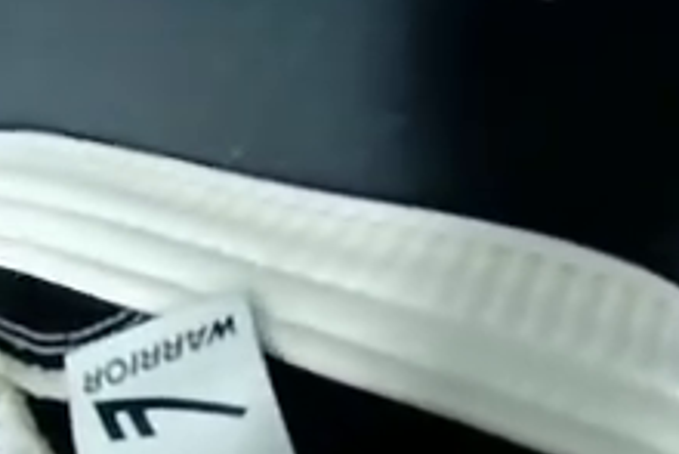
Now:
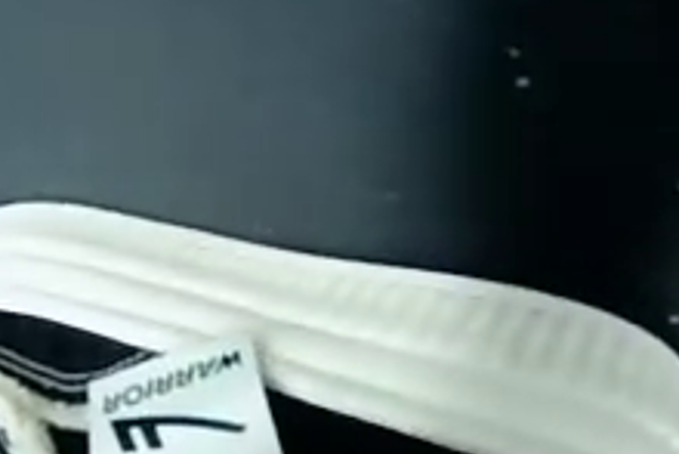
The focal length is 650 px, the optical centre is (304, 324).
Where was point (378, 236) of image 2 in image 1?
[381, 168]
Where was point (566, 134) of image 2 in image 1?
[601, 61]
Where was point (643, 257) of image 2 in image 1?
[677, 207]
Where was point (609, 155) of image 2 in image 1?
[650, 91]
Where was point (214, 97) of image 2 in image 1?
[177, 4]
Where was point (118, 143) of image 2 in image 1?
[71, 58]
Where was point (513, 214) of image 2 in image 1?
[531, 148]
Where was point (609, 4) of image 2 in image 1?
out of view
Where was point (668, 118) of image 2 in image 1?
out of view
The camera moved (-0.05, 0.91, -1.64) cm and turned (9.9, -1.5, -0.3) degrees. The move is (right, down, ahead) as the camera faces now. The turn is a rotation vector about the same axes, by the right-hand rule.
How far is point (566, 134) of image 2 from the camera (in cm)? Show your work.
Same point in image 1: (601, 61)
Lens distortion: too large to triangulate
Depth ≈ 9.4 cm
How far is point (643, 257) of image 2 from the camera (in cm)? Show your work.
Same point in image 1: (677, 207)
Lens distortion: too large to triangulate
Depth ≈ 10.3 cm
